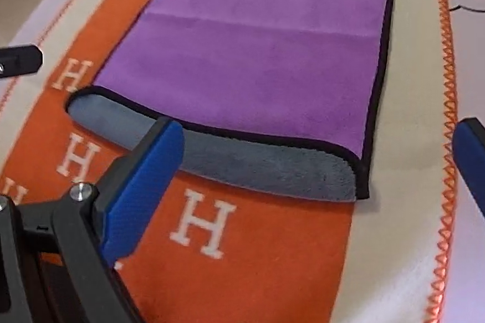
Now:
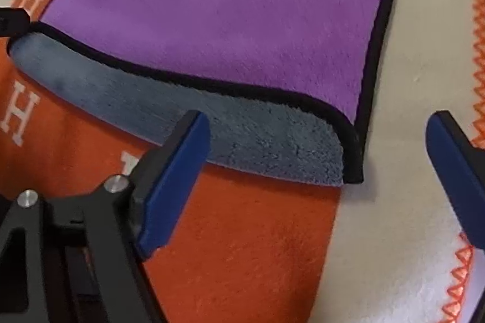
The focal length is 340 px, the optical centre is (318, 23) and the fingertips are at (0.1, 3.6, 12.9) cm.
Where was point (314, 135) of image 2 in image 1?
[335, 168]
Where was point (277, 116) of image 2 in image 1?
[309, 156]
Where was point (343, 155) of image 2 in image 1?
[355, 180]
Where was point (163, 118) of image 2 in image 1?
[225, 162]
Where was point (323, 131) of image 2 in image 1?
[341, 164]
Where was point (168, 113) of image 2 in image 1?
[227, 158]
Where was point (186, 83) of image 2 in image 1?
[239, 137]
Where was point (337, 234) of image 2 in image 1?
[353, 235]
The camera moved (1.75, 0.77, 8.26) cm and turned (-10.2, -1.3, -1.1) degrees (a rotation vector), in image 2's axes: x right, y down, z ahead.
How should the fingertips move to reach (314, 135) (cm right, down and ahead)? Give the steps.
Same point in image 1: (335, 168)
Lens distortion: too large to triangulate
Depth ≈ 15.4 cm
Right of the camera ≈ -0.2 cm
Down from the camera ≈ 5.3 cm
Offset = (right, down, depth) - fingertips = (-0.2, 5.3, 15.4) - (0.1, 3.6, 12.9) = (-0.3, 1.7, 2.5) cm
If I closed now, would that point be between the fingertips? no
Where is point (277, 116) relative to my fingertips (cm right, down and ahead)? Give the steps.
Same point in image 1: (309, 156)
Lens distortion: small
With the camera's turn undone = (309, 156) rotated by (10.2, 1.3, 1.1) degrees = (315, 90)
Disparity in x = 315 - 277 = 38 px
Pixels from centre = 315 - 318 = -3 px
Depth = (focal length * move right - pixels from centre * move ahead) / disparity = (340 * 1.75 - (-3) * 8.26) / 38 = (595 - (-24.78)) / 38 = 619.78 / 38 = 16.3 cm
Right of the camera = (x - centre x) * depth / focal length = (277 - 318) * 16.3 / 340 = -2.0 cm
Down from the camera = (y - centre y) * depth / focal length = (116 - 23) * 16.3 / 340 = 4.5 cm
Offset = (right, down, depth) - fingertips = (-2.0, 4.5, 16.3) - (0.1, 3.6, 12.9) = (-2.1, 0.9, 3.4) cm
If I closed now, would that point be between the fingertips? no
